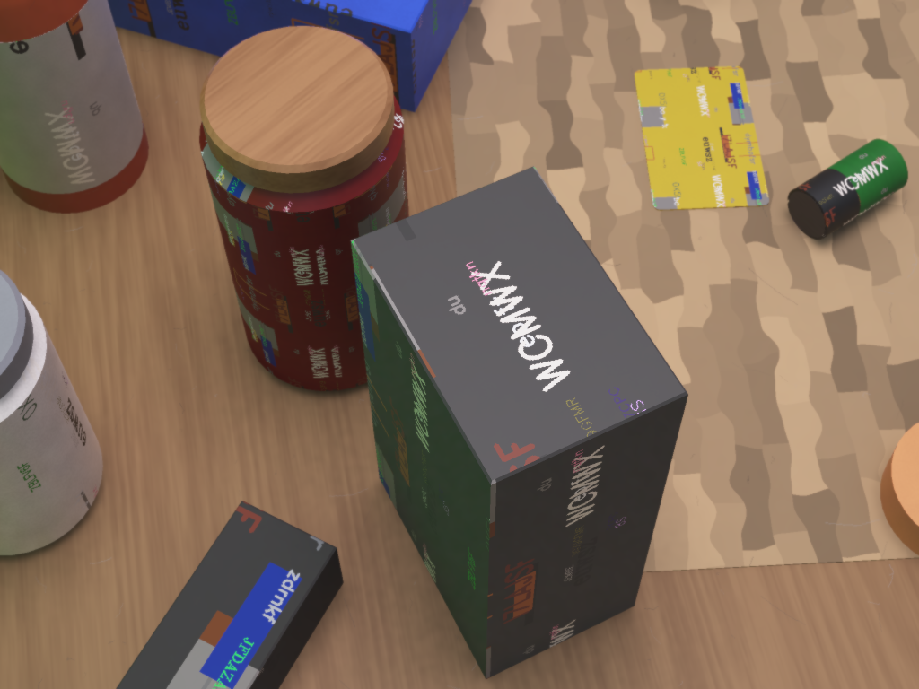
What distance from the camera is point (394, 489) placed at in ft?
1.893

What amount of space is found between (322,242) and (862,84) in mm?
322

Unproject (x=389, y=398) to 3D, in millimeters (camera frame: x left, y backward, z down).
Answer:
(24, -506, 19)

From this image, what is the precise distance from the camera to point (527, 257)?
17.89 inches

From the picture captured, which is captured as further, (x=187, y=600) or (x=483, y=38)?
(x=483, y=38)

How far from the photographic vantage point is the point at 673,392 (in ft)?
1.406

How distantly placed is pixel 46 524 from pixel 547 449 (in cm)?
24.4

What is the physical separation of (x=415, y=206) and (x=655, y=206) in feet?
0.364

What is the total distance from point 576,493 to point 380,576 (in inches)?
6.08

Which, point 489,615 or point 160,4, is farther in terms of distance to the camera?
point 160,4

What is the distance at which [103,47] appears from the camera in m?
0.616

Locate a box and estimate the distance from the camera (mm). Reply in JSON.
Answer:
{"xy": [514, 414], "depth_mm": 425}

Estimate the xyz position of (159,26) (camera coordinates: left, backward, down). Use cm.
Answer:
(14.9, -72.3, -15.8)

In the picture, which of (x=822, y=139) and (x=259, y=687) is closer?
(x=259, y=687)

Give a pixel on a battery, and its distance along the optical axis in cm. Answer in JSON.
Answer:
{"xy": [847, 188], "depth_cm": 64.9}

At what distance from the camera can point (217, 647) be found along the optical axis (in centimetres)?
52.9

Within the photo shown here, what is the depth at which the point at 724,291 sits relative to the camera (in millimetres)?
650

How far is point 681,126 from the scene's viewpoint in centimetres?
70.0

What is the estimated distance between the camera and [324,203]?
512 mm
